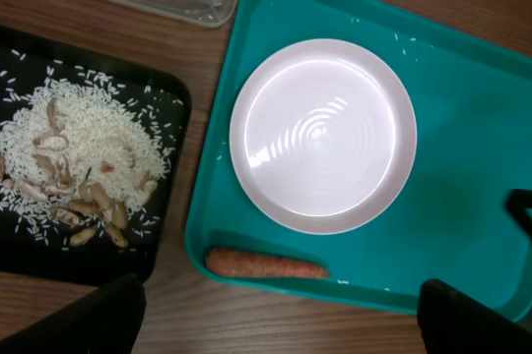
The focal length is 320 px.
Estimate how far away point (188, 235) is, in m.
0.30
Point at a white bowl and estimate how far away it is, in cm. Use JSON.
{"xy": [324, 131], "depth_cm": 32.5}
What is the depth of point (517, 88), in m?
0.36
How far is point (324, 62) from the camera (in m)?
0.31
